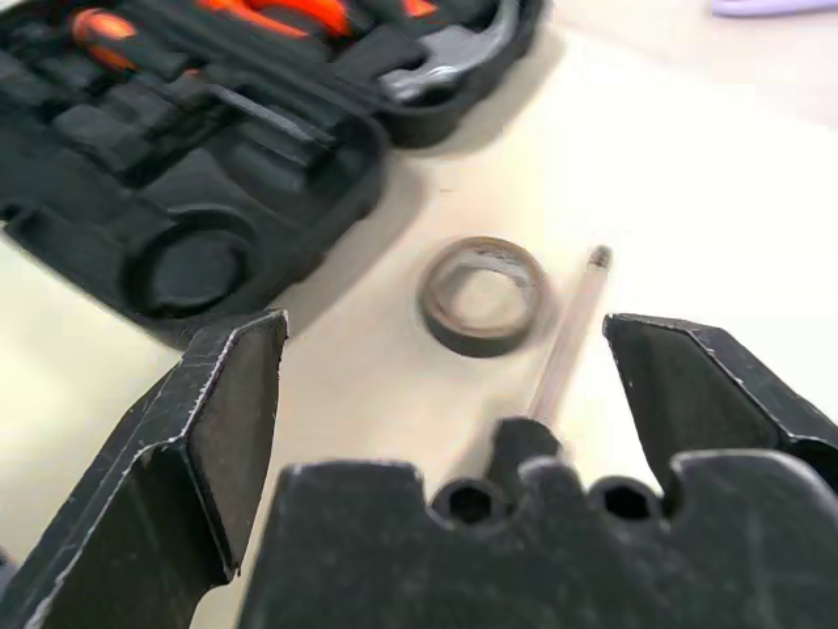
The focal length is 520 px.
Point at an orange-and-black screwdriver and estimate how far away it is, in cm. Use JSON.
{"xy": [111, 39], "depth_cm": 28.8}
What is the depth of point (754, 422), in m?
0.063
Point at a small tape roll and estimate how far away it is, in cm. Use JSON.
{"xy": [469, 337], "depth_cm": 20.5}
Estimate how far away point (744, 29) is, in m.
0.319
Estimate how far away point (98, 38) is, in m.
0.289
